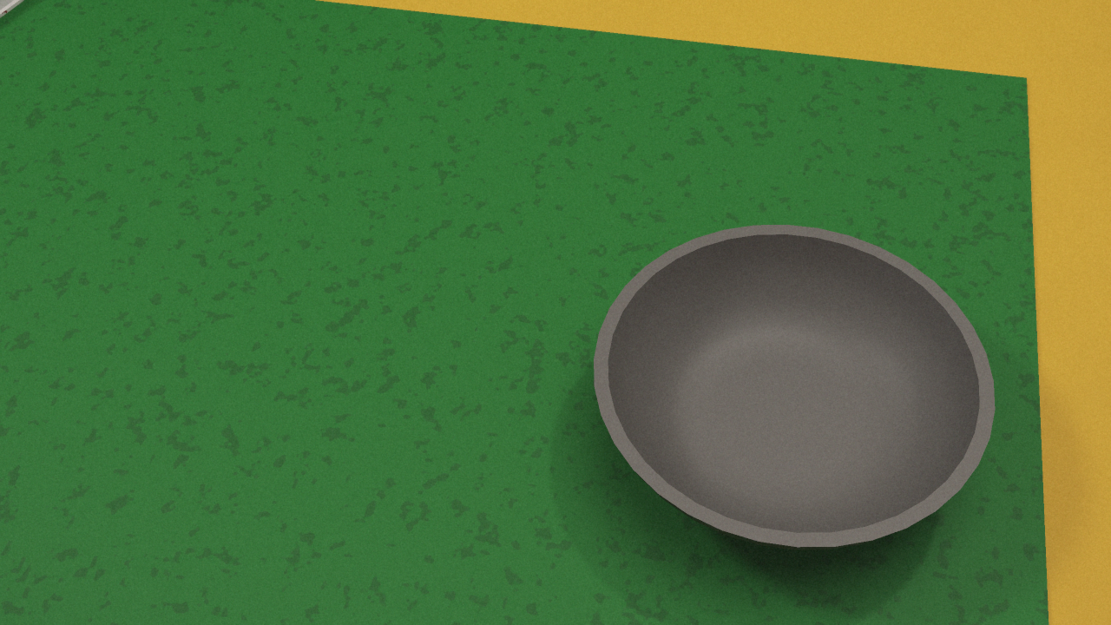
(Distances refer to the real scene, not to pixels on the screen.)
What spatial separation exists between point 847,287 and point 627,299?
0.170 feet

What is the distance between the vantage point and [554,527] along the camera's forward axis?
0.26 metres

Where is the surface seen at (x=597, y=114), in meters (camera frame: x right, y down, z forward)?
(0.011, -0.054, 0.341)

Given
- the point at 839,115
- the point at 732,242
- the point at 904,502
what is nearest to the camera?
the point at 904,502

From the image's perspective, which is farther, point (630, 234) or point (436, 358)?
point (630, 234)

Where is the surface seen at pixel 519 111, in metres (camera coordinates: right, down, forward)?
(-0.010, -0.055, 0.343)

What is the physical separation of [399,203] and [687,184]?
0.07 meters

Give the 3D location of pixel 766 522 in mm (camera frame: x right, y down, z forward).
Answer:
(43, 42, 253)

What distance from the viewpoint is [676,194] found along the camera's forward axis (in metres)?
0.32

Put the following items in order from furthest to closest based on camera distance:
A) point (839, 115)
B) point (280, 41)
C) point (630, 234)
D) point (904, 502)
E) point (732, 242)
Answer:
point (280, 41) > point (839, 115) > point (630, 234) > point (732, 242) > point (904, 502)

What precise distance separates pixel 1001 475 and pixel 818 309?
5.3 cm

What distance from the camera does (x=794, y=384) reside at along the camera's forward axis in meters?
0.28

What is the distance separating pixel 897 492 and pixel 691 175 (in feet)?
0.35

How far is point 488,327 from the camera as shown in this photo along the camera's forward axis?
0.971 feet

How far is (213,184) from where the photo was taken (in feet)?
1.08

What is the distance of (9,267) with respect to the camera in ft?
1.02

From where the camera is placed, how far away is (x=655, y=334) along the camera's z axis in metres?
0.28

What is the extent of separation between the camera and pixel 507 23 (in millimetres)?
367

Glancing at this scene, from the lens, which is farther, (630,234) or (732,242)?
(630,234)

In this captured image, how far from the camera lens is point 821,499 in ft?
0.85

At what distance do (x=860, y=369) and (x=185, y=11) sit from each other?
22.7cm

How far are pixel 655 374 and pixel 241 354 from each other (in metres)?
0.10

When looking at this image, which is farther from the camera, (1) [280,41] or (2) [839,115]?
(1) [280,41]
